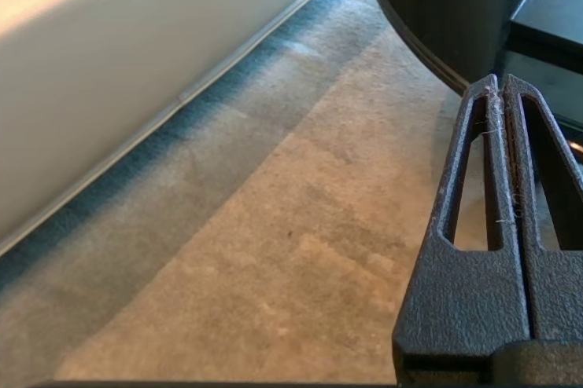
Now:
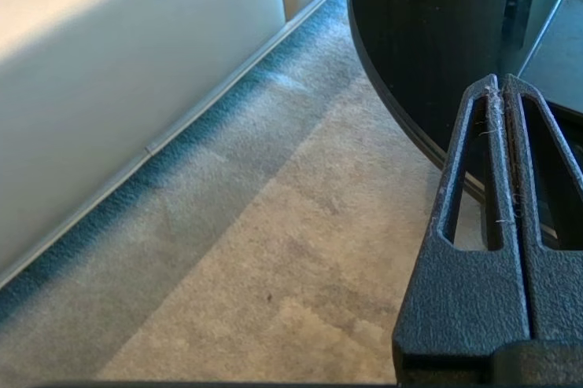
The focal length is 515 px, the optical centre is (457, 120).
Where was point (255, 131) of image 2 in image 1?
[273, 92]
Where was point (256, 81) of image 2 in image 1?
[273, 48]
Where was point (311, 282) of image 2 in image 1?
[328, 221]
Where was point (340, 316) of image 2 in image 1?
[354, 250]
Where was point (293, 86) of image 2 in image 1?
[308, 53]
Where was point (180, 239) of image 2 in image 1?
[207, 184]
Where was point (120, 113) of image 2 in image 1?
[159, 60]
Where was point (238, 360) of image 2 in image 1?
[263, 285]
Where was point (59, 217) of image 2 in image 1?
[105, 151]
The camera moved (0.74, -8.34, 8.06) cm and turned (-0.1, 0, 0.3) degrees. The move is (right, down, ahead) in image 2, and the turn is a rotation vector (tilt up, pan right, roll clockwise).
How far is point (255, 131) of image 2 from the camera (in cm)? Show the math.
In image 1: (273, 92)
Lens distortion: small
Without the rotation = (273, 92) rotated by (0.1, 0, -0.3) degrees = (273, 92)
Shift in y = 92 − 131 = -39 px
Pixels from centre = 92 − 120 = -28 px
Depth = (focal length × move down − pixels from centre × move ahead) ÷ shift = (515 × (-8.34) − (-28) × 8.06) ÷ (-39) = (-4295.1 − (-225.68)) ÷ (-39) = -4069.42 ÷ (-39) = 104.3 cm
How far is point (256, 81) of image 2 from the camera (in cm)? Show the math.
In image 1: (273, 48)
Lens distortion: small
Without the rotation = (273, 48) rotated by (0.1, 0, -0.3) degrees = (273, 48)
Shift in y = 48 − 81 = -33 px
Pixels from centre = 48 − 120 = -72 px
Depth = (focal length × move down − pixels from centre × move ahead) ÷ shift = (515 × (-8.34) − (-72) × 8.06) ÷ (-33) = (-4295.1 − (-580.32)) ÷ (-33) = -3714.78 ÷ (-33) = 112.6 cm
